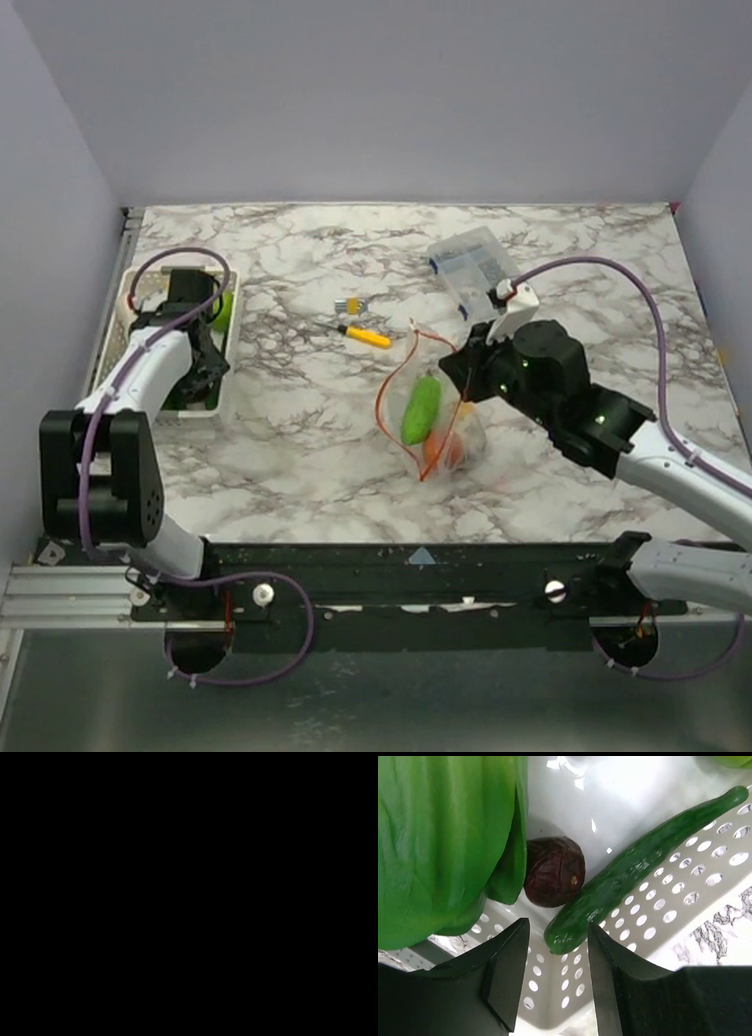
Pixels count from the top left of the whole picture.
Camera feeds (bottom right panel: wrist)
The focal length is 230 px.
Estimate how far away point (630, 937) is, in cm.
14.7
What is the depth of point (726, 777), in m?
0.161
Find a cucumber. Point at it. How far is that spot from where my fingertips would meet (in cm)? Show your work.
Where the fingertips would meet: pixel (556, 927), depth ≈ 14.9 cm
Cucumber: pixel (641, 867), depth ≈ 16.3 cm
Ahead = object depth - fingertip depth = 16.3 - 14.9 = 1.4 cm
Right of the fingertips ≈ 6.0 cm
Down from the fingertips ≈ -4.1 cm
Distance = sqrt(ahead^2 + right^2 + down^2) = sqrt(1.4^2 + 6.0^2 + (-4.1)^2) = 7.4 cm
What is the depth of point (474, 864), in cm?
10.9
